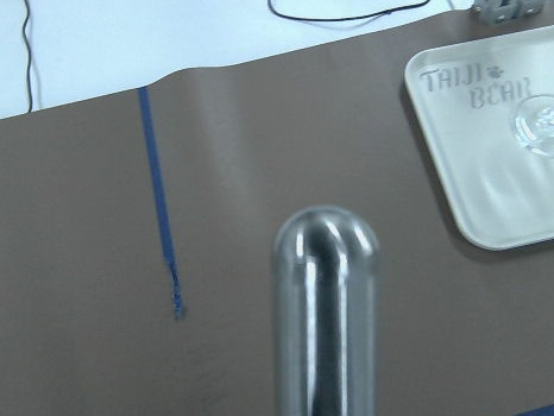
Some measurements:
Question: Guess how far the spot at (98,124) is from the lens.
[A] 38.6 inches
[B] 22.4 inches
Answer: [B] 22.4 inches

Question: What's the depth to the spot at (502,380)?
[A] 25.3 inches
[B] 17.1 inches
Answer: [B] 17.1 inches

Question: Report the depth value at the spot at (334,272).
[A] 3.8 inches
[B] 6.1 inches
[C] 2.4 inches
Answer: [A] 3.8 inches

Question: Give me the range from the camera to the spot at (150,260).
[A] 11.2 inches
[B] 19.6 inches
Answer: [B] 19.6 inches

